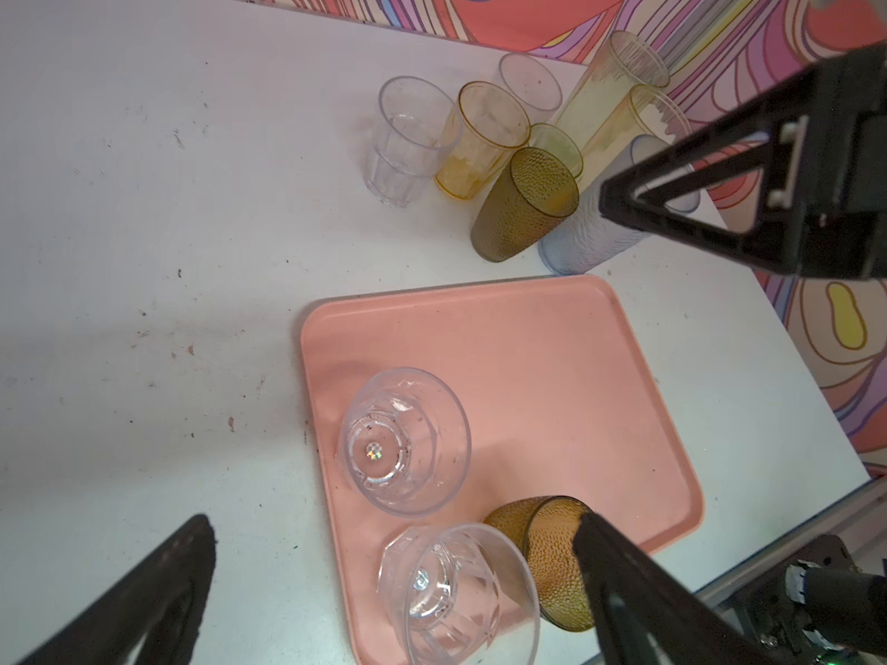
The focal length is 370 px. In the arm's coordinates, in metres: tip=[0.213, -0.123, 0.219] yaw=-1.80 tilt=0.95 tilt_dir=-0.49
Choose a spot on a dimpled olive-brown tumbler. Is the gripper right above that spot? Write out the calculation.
Dimpled olive-brown tumbler: pixel (537, 522)
Going straight down, the gripper lands at: (298, 521)
Gap right in the image ≈ 0.144 m
Gap up in the image ≈ 0.000 m
Image right, in the arm's axes = (cos(yaw), sin(yaw)) = (cos(-1.80), sin(-1.80)) = (-0.227, -0.974)
Image up, in the arm's axes = (-sin(yaw), cos(yaw)) = (0.974, -0.227)
Move = gap right · image right + gap up · image up = 0.144 · (-0.227, -0.974) + 0.000 · (0.974, -0.227) = (-0.033, -0.140) m
Target = tip + move = (0.213, -0.123) + (-0.033, -0.140) = (0.180, -0.263) m
Length of the move = √((-0.033)² + (-0.140)²) = 0.144 m
Lined up (within 0.02 m)? 0.144 ≥ 0.02, so no
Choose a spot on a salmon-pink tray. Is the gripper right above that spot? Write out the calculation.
Salmon-pink tray: pixel (530, 347)
Going straight down, the gripper lands at: (298, 521)
Gap right in the image ≈ 0.222 m
Gap up in the image ≈ 0.152 m
Image right, in the arm's axes = (cos(yaw), sin(yaw)) = (cos(-1.80), sin(-1.80)) = (-0.227, -0.974)
Image up, in the arm's axes = (-sin(yaw), cos(yaw)) = (0.974, -0.227)
Move = gap right · image right + gap up · image up = 0.222 · (-0.227, -0.974) + 0.152 · (0.974, -0.227) = (0.098, -0.251) m
Target = tip + move = (0.213, -0.123) + (0.098, -0.251) = (0.311, -0.374) m
Length of the move = √(0.098² + (-0.251)²) = 0.269 m
Lined up (within 0.02 m)? 0.269 ≥ 0.02, so no
